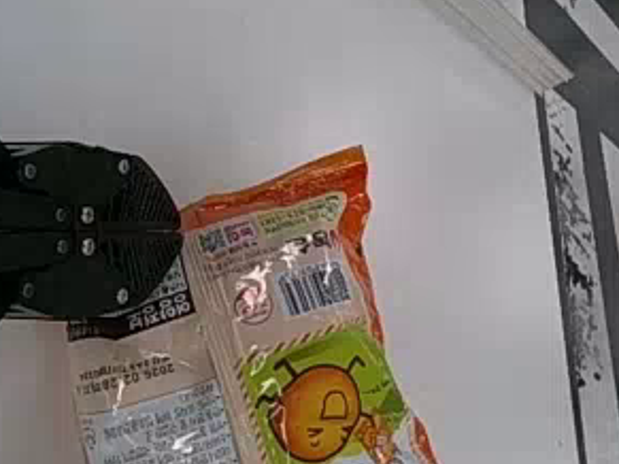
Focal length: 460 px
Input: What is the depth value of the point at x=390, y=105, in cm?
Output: 38.9 cm
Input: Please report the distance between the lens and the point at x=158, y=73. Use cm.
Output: 26.5 cm
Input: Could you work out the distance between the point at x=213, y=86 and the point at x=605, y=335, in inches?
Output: 102.6 in
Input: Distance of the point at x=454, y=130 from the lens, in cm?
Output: 44.0 cm
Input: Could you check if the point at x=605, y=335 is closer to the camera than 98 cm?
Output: nope
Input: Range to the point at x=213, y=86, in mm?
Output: 286 mm
